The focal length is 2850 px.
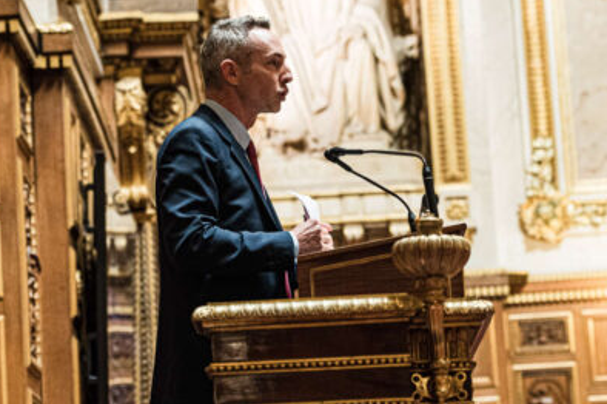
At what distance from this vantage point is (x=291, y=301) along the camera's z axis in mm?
5663

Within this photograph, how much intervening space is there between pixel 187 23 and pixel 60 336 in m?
3.86

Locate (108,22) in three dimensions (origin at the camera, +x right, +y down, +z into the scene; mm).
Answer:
(-1052, -969, 15441)

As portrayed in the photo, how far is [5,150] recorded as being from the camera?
11.8 meters

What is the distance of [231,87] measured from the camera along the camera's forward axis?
21.1 feet

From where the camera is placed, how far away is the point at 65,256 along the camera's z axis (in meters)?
12.5

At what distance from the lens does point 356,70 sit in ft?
77.0

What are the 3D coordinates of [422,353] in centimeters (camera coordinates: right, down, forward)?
(24, 31, 583)

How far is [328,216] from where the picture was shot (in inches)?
892

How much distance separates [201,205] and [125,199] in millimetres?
8821

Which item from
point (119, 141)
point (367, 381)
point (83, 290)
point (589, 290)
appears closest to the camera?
point (367, 381)

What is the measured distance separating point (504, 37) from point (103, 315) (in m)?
10.7

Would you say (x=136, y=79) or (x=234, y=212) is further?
(x=136, y=79)

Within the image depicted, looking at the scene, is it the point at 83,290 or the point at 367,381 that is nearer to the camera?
the point at 367,381

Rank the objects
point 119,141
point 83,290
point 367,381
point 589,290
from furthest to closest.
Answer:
point 589,290
point 119,141
point 83,290
point 367,381

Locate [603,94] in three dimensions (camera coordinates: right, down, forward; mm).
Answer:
(2455, -878, 23305)

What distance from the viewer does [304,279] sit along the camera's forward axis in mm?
6154

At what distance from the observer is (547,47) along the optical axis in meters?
23.1

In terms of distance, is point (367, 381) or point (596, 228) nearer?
point (367, 381)

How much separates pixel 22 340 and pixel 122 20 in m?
4.21

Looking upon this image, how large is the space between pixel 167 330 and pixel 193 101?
11.1 m

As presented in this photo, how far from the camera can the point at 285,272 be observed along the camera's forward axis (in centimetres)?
643

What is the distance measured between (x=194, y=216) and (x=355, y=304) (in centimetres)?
48
